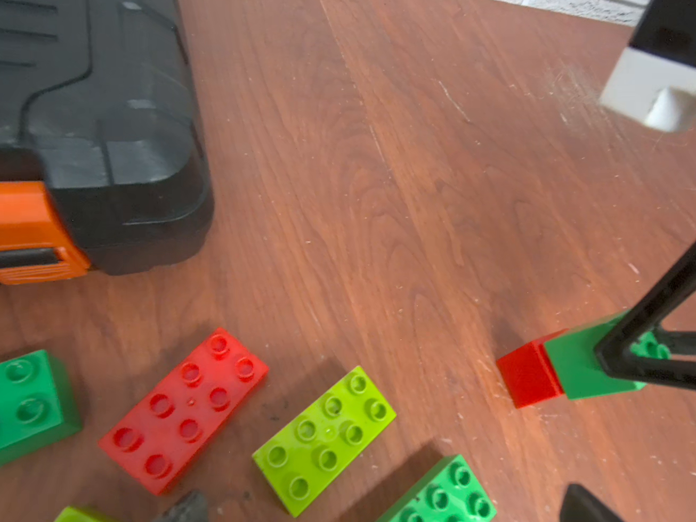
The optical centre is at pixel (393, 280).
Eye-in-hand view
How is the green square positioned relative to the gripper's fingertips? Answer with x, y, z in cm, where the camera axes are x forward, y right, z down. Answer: 4.5, -14.9, -0.9
